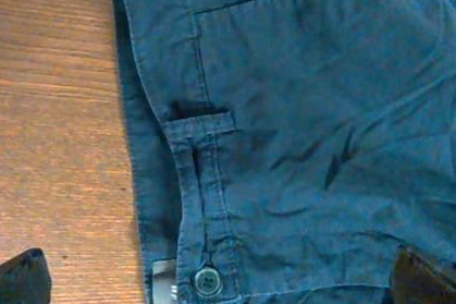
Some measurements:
Prompt: Rotate the picture 90 degrees clockwise: which edge, bottom or top, is the dark navy woven shorts near column 346, row 82 now closer to?
Response: bottom

Prompt: Would the part of the dark navy woven shorts near column 346, row 82 survive a crop that discards the right half of the image?
Response: no

